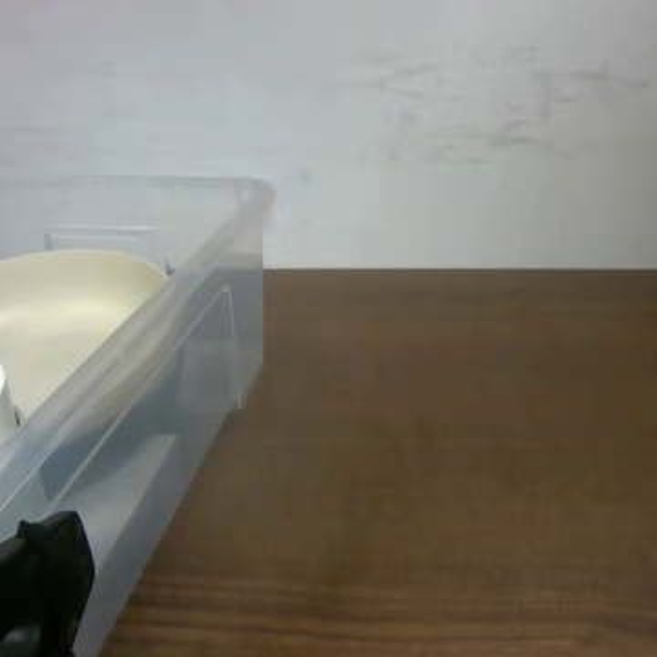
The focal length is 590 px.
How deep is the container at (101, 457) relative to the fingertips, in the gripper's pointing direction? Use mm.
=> 116 millimetres
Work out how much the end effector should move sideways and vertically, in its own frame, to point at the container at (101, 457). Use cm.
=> Left by 10.7 centimetres, down by 7.1 centimetres
